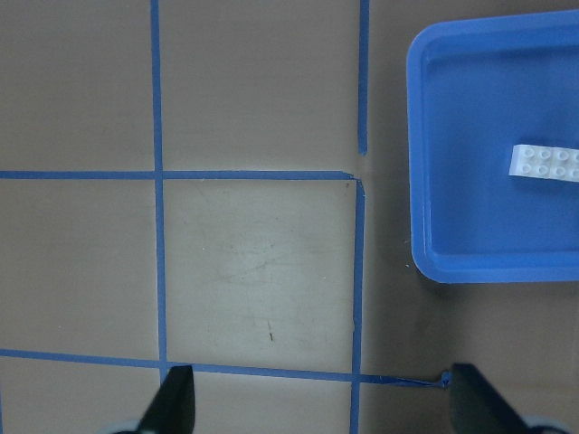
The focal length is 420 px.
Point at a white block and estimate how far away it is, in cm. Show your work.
Location: (531, 162)
Endpoints: (543, 178), (546, 147)
Size in the image = √((546 − 543)² + (178 − 147)²) = 31 px
Physical size ≈ 3.2 cm
Distance from the camera = focal length × physical size ÷ size in the image = 420 × 3.2 ÷ 31 = 43.4 cm
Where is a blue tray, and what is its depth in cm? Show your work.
Location: (493, 81)
Endpoints: (492, 18), (496, 281)
Size in the image = √((496 − 492)² + (281 − 18)²) = 263 px
Physical size ≈ 26.3 cm
Distance from the camera = focal length × physical size ÷ size in the image = 420 × 26.3 ÷ 263 = 42.0 cm
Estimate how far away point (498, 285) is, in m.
0.47
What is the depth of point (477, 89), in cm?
44.7
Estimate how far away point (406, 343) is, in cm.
48.7
